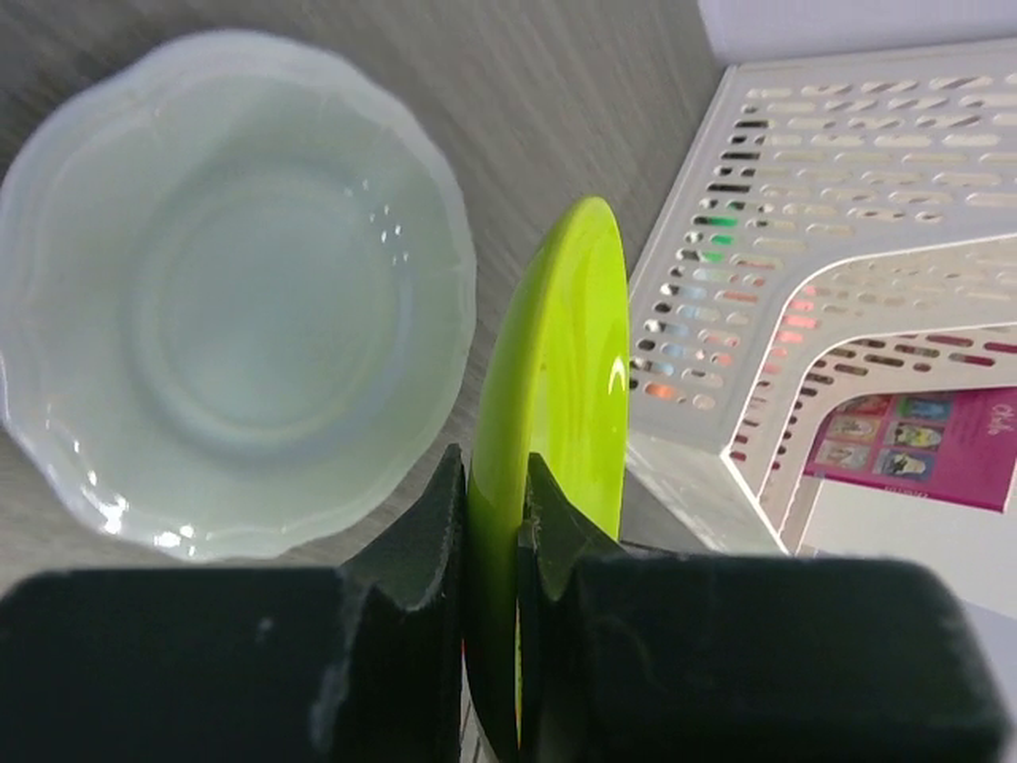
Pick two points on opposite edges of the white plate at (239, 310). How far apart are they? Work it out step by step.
Actual size ≈ 14.3 cm
Edges: (237, 32), (237, 553)
Apparent size = 553 − 32 = 521 px
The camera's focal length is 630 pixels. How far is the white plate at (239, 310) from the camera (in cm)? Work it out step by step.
Depth = focal length × actual size ÷ apparent size = 630 × 14.3 ÷ 521 = 17.3 cm
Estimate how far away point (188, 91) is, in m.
0.150
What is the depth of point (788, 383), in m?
0.374
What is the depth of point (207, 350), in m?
0.181
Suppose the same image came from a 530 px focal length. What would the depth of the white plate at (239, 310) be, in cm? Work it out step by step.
Depth = focal length × actual size ÷ apparent size = 530 × 14.3 ÷ 521 = 14.5 cm
